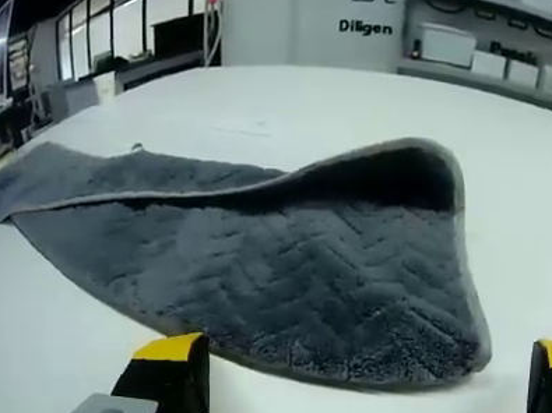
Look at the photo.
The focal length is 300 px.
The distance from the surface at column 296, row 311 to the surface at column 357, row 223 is 7.4 centimeters.
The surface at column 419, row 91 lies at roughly 59.5 centimeters from the camera.
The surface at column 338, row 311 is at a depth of 12.6 centimeters.
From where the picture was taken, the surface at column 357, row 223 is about 18.1 centimeters away.
